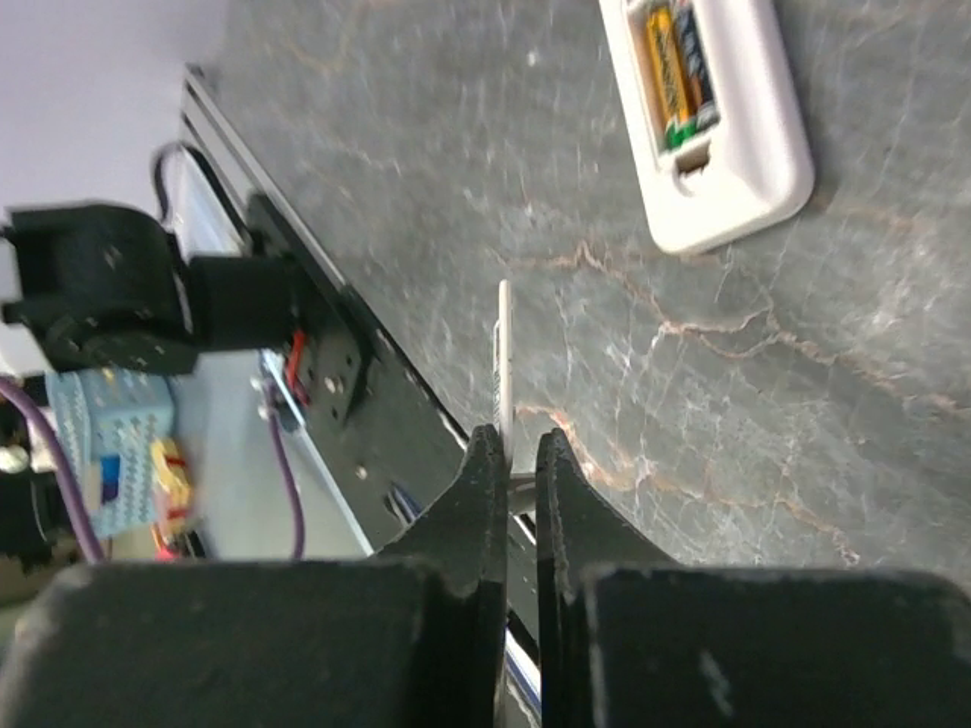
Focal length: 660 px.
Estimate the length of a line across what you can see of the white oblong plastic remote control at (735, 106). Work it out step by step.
Real size ≈ 5.0 cm
Edge pixels: (628, 131), (795, 93)
Size in the image = sqrt((795 - 628)^2 + (131 - 93)^2) = 171 px
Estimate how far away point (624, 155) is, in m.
0.23
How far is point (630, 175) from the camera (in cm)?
22.5
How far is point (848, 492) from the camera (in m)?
0.18
